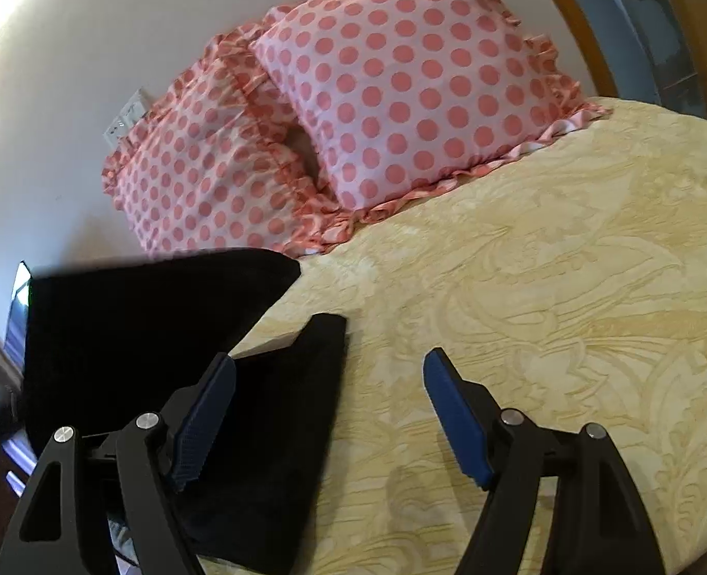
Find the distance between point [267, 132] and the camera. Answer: Approximately 49.3 centimetres.
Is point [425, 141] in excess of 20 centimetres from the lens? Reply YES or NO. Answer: YES
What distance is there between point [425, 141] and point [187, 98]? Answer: Looks like 45.2 centimetres.
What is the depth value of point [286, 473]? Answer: 14.8 centimetres, roughly.
